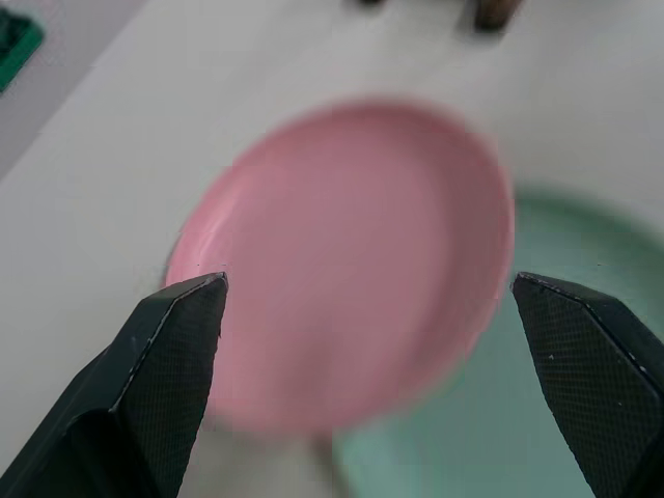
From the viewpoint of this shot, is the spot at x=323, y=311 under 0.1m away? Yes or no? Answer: No
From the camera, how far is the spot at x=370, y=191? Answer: 0.229m
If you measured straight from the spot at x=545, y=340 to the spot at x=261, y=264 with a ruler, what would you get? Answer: 0.170m
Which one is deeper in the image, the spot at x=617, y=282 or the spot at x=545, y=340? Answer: The spot at x=617, y=282
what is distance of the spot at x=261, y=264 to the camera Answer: 0.234m
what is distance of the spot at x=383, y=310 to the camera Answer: 0.194m
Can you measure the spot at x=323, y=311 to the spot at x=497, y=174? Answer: 0.104m
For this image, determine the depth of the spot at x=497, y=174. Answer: 0.182m
